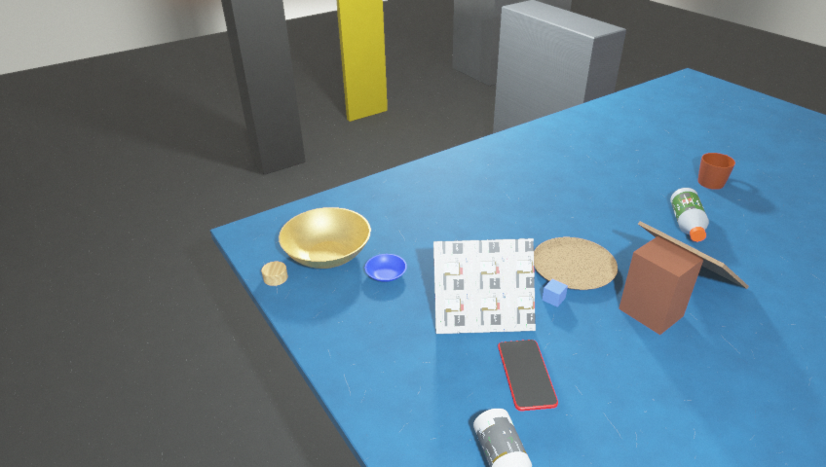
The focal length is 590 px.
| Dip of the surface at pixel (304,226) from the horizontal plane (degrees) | 55 |
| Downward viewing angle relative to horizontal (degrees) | 36 |
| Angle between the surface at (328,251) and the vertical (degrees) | 90 |
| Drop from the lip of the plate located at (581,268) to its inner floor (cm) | 1.0 |
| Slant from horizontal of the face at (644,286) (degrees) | 90 |
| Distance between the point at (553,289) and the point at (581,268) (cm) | 12.9 |
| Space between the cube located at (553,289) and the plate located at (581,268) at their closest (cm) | 1.1 |
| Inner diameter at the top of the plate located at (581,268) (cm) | 16.7 |
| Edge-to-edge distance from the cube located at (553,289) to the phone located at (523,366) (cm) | 10.7 |
